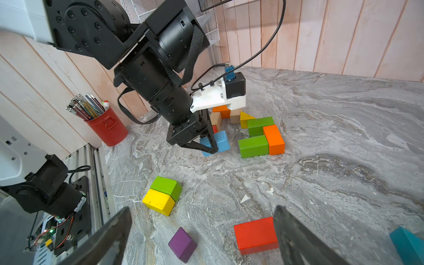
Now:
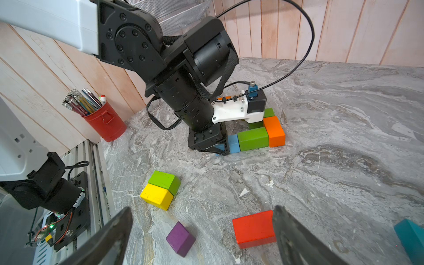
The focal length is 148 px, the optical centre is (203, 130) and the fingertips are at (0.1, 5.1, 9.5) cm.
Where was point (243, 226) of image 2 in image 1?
[244, 232]
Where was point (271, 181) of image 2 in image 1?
[271, 188]
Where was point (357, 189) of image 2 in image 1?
[354, 197]
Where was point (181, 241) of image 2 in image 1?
[183, 247]
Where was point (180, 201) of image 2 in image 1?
[181, 207]
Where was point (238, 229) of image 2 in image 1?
[239, 235]
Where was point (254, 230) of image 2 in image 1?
[255, 236]
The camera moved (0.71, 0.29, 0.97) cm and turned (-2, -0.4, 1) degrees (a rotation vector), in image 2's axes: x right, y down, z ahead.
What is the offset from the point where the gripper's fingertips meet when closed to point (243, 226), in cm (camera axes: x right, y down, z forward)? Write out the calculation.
Same point in image 1: (244, 232)
Lens distortion: small
With the camera's turn undone = (244, 232) rotated by (2, 0.4, -1) degrees = (246, 224)
Parallax in x = 246 - 243 = 3 px, too small to triangulate
Depth by eye: about 20.8 cm
Right of the camera: about 5.7 cm
Down from the camera: about 12.5 cm
From the fingertips = (right, down, depth) - fingertips = (5.7, 12.5, 20.8) - (0.1, 5.1, 9.5) = (5.6, 7.4, 11.3) cm
Between the fingers? no
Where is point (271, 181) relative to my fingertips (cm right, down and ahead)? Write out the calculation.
Same point in image 1: (271, 188)
Lens distortion: small
With the camera's turn undone = (271, 188) rotated by (2, 0.4, -1) degrees = (272, 181)
Parallax in x = 272 - 271 = 1 px, too small to triangulate
Depth by eye: about 26.6 cm
Right of the camera: about 12.2 cm
Down from the camera: about 8.6 cm
From the fingertips = (right, down, depth) - fingertips = (12.2, 8.6, 26.6) - (0.1, 5.1, 9.5) = (12.1, 3.5, 17.1) cm
Between the fingers? no
